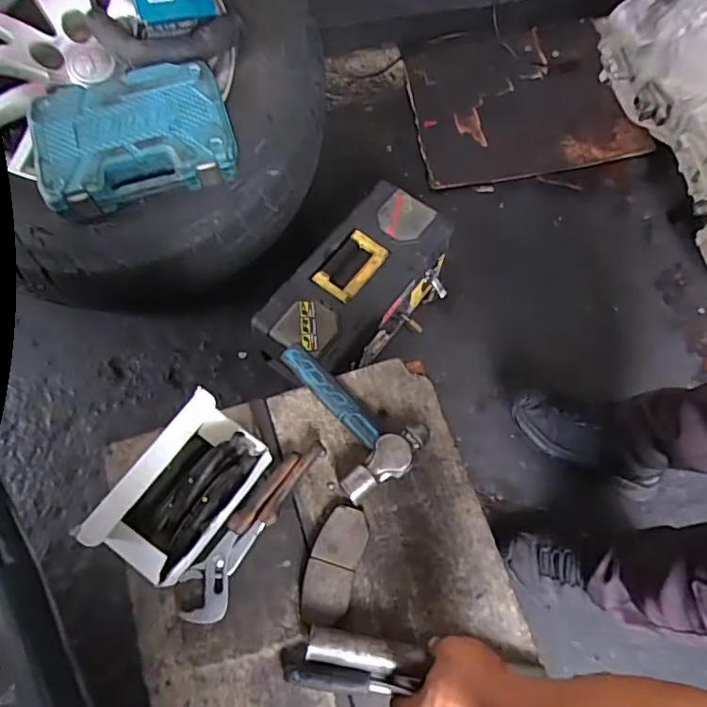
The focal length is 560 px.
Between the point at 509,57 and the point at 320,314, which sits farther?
the point at 509,57

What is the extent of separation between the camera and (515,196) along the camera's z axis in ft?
3.835

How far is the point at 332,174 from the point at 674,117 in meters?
0.673

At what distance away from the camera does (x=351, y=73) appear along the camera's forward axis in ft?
4.098

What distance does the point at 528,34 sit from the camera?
1.306m

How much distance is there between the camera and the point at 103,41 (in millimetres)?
870

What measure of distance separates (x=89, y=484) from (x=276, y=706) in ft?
1.745

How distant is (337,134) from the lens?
118.2 cm

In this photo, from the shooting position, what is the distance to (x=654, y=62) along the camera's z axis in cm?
104.7

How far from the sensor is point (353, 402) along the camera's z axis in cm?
66.0

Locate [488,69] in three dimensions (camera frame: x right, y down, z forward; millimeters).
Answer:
(311, -653, 1286)

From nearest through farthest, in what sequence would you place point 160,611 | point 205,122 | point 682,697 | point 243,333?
1. point 682,697
2. point 160,611
3. point 205,122
4. point 243,333

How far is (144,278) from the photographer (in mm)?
883

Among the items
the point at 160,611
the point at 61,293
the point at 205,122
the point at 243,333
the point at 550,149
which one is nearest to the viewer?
the point at 160,611

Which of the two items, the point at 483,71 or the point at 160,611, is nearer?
the point at 160,611

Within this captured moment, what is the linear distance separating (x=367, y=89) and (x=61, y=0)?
2.008ft

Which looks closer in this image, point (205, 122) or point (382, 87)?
point (205, 122)

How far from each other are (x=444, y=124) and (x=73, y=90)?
750 millimetres

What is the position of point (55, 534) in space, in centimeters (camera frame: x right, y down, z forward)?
(-47.5, 28.7, 89.1)

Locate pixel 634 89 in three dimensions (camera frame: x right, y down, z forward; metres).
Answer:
(0.565, -0.531, 1.124)

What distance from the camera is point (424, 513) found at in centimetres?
64.1

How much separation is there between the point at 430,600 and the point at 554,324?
0.663 meters

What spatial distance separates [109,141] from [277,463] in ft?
1.646
